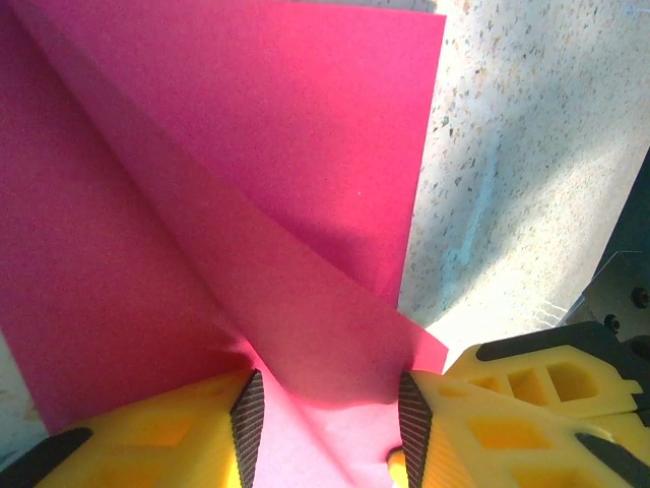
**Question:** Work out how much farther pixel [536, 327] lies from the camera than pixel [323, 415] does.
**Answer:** 26.1 cm

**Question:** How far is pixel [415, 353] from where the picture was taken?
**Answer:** 9.7 cm

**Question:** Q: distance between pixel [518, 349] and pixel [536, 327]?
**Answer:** 29.2 cm

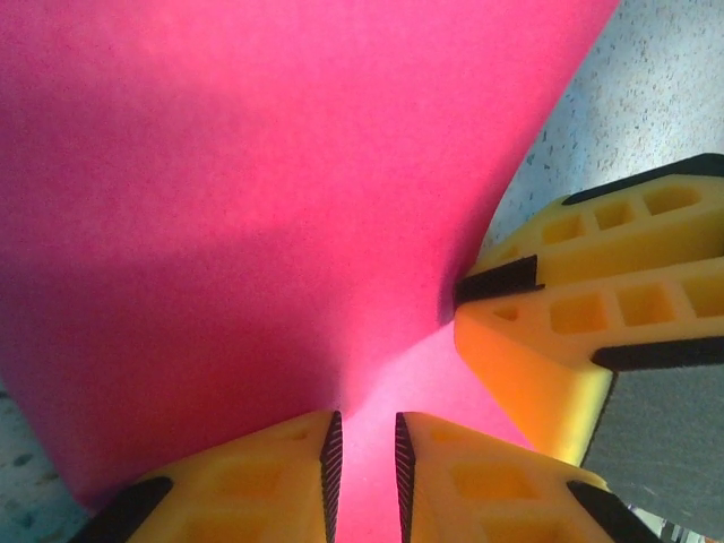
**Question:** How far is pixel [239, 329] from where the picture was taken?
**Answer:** 7.0 cm

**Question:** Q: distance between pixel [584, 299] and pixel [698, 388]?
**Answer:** 2.5 cm

